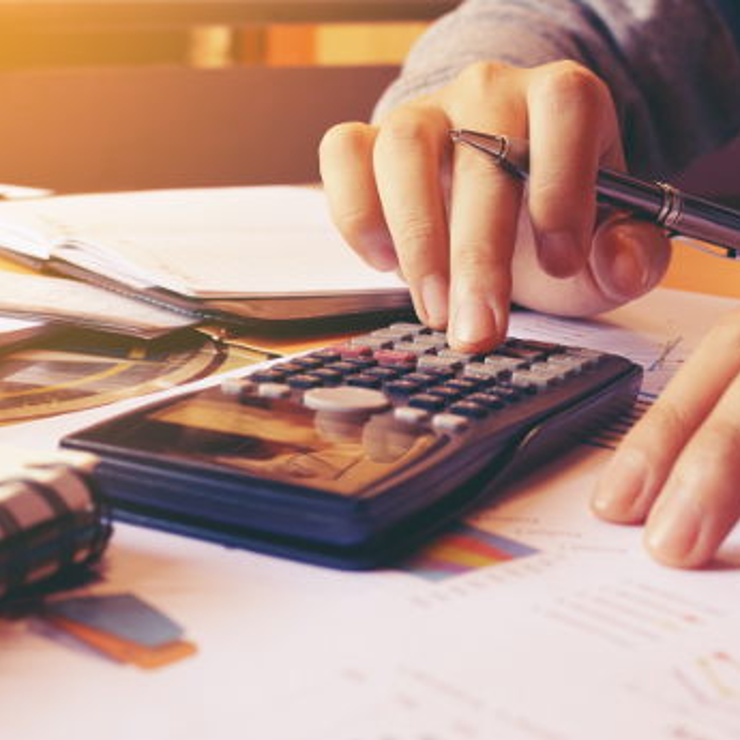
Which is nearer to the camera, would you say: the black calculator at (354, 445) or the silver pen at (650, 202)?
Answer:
The black calculator
